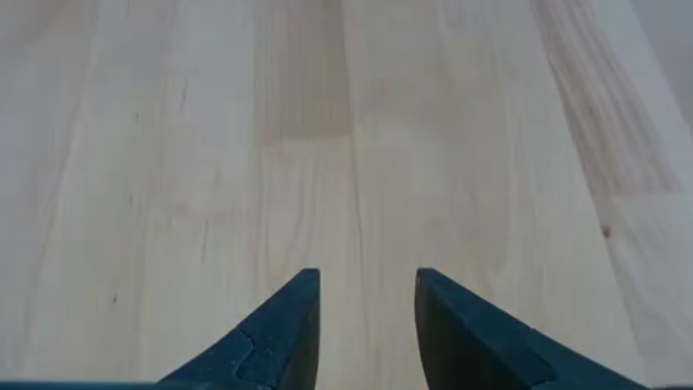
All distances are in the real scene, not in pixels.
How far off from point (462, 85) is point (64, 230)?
0.20m

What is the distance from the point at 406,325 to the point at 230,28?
182mm

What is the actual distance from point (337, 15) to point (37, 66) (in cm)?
17.1

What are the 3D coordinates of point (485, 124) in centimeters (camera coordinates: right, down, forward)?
(6.3, -3.2, 21.9)

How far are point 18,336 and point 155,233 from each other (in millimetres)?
71

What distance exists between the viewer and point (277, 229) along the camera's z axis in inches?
8.02

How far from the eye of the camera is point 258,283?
0.19 meters

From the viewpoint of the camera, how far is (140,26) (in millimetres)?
263

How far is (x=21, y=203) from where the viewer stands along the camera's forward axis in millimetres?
218

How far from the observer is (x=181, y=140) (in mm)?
227

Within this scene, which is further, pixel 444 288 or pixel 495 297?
pixel 495 297

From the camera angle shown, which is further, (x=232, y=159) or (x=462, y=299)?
(x=232, y=159)

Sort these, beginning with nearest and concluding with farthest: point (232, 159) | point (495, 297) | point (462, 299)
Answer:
point (462, 299)
point (495, 297)
point (232, 159)

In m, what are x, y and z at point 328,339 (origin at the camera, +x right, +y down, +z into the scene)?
(-0.007, 0.056, 0.182)

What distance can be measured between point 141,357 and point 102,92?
0.14m

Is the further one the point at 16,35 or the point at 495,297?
the point at 16,35

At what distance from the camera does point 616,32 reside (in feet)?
0.78

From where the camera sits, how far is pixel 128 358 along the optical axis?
183 mm

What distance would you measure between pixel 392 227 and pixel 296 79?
0.09 meters

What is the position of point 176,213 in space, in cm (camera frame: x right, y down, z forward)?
(-7.7, 0.8, 21.0)

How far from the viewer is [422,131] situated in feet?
0.72

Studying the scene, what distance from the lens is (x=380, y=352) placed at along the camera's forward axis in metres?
0.18

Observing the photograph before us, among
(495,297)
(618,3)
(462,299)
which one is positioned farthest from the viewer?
(618,3)
